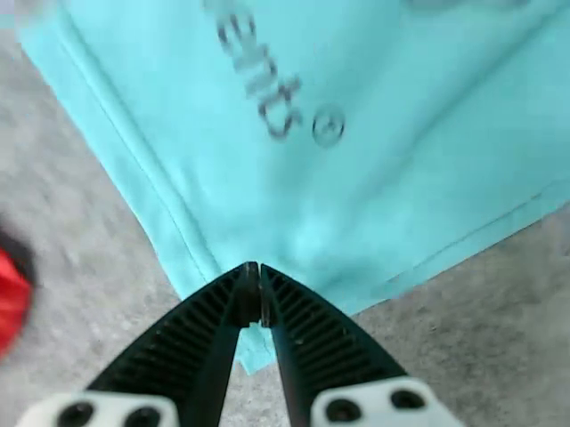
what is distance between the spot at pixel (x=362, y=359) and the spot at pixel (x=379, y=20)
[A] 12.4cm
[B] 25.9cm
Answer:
[A]
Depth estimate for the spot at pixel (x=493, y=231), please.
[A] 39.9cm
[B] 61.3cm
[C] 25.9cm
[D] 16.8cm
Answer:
[D]
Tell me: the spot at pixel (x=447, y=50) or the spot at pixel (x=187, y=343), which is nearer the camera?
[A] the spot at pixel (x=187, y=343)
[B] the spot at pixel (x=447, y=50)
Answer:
[A]
